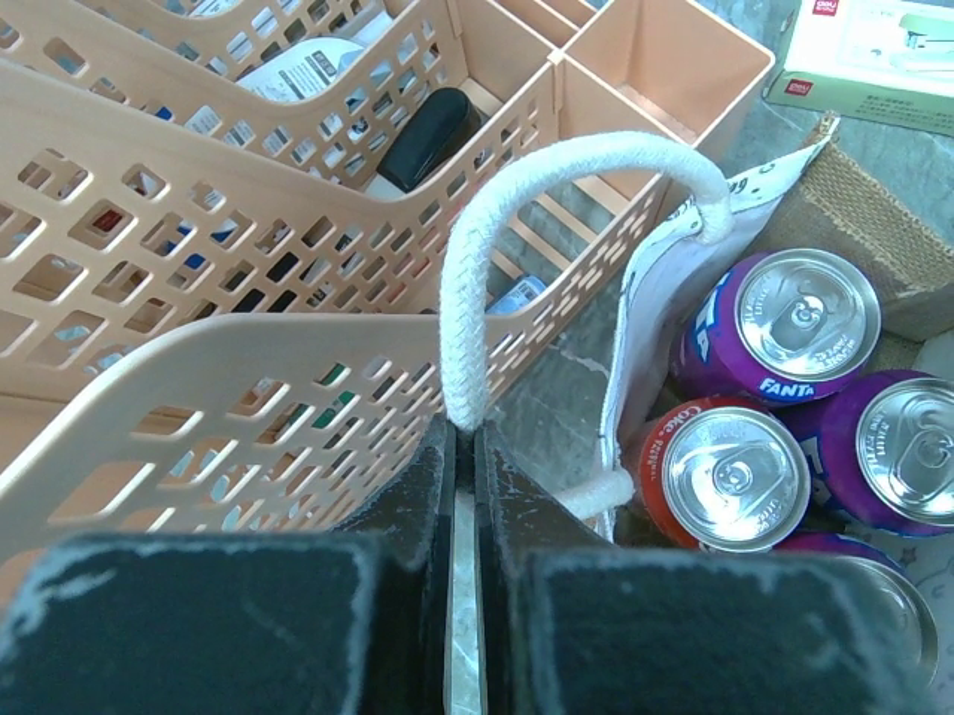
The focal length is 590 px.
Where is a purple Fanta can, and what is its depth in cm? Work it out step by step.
Pixel: (786, 328)
Opposite edges: (775, 253), (775, 405)
Apparent size = 405 - 253 = 152 px
Physical size ≈ 6.1 cm
Distance = focal length × physical size / apparent size = 590 × 6.1 / 152 = 23.7 cm
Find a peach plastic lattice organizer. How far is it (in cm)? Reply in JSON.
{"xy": [190, 264], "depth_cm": 21.0}
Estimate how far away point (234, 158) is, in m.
0.180
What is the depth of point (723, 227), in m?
0.210
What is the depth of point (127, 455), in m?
0.103
